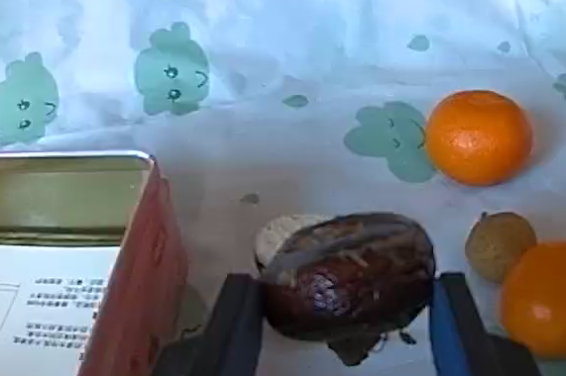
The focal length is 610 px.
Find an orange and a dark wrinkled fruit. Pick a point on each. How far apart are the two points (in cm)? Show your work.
Orange: at (480, 134), depth ≈ 24.7 cm
Dark wrinkled fruit: at (348, 281), depth ≈ 11.2 cm
Offset across the image ≈ 6.2 cm
Depth offset = 24.7 - 11.2 = 13.5 cm
Total distance = √(offset across the image² + depth offset²) = √(6.2² + 13.5²) = 14.9 cm
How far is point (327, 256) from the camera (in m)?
0.115
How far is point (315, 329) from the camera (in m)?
0.112
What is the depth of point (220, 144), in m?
0.291
